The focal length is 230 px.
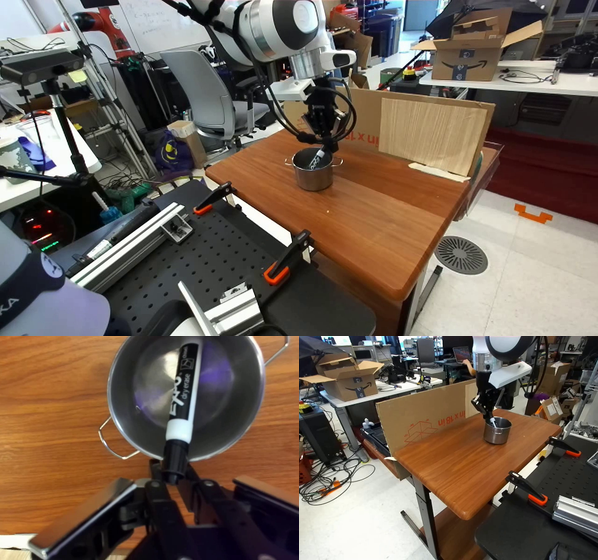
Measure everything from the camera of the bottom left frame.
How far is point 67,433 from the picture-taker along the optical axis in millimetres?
246

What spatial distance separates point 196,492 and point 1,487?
26.6cm

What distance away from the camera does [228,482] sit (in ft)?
0.813

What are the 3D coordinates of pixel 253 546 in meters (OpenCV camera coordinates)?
(0.034, 0.032, 0.077)

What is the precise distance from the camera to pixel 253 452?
234 mm

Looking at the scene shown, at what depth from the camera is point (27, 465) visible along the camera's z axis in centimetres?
26.6

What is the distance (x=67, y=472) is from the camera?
0.264 m

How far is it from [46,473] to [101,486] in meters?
0.069

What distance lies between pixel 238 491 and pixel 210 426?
0.297 feet

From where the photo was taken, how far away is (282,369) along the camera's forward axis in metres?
0.206

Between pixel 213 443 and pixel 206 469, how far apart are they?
7.2cm

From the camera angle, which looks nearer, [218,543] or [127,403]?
[218,543]

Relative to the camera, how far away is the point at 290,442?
0.228 meters

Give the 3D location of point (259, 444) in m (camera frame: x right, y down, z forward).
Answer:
(0.106, -0.004, 0.230)

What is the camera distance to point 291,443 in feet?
0.747

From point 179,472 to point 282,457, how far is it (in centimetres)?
14.0

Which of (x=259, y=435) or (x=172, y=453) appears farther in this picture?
(x=259, y=435)

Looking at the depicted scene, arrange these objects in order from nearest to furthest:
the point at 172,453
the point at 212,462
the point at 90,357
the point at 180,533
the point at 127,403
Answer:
1. the point at 180,533
2. the point at 172,453
3. the point at 127,403
4. the point at 90,357
5. the point at 212,462

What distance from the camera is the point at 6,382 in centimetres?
23.1

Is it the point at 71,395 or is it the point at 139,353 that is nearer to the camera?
the point at 139,353

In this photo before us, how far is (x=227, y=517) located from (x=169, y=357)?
6.20 inches

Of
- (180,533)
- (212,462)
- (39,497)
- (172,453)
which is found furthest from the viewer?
(39,497)

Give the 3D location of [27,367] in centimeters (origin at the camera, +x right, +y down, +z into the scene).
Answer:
(-12.4, -8.2, 22.4)
